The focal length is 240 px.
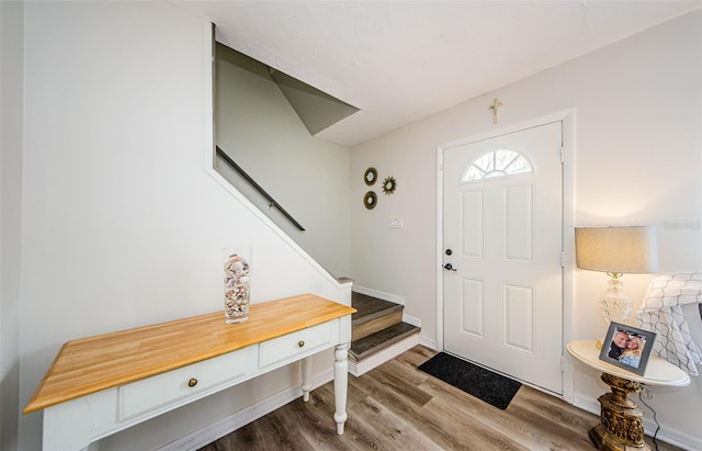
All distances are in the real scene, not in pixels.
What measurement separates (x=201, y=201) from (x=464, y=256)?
2.17 meters

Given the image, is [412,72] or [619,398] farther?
[412,72]

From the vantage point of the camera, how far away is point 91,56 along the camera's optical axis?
1.14 metres

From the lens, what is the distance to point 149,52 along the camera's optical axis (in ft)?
4.21

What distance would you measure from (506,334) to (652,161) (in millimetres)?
1498

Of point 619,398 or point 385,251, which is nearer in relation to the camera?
point 619,398

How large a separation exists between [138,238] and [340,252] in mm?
2361

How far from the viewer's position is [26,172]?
1008 millimetres

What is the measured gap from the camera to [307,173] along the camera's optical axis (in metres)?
3.07

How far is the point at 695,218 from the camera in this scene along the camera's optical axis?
1.33 m

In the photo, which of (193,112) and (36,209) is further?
(193,112)

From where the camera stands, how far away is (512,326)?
2010 mm

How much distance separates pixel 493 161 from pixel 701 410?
1.86 metres

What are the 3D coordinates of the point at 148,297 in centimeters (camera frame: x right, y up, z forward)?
(-104, -37, 126)

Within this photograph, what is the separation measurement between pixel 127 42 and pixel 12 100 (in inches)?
22.0

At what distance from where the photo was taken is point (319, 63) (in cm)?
181

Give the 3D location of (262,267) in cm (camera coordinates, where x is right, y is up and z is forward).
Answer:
(-59, -28, 163)

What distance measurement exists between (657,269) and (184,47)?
283 centimetres

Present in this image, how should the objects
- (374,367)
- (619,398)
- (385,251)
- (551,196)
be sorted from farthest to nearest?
(385,251) → (374,367) → (551,196) → (619,398)

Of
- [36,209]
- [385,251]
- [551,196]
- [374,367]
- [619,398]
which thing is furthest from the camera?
[385,251]

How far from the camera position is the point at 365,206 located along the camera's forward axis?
10.6ft

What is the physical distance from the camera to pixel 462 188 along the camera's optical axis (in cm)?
230

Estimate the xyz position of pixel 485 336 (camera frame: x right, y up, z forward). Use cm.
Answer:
(119, -98, 216)
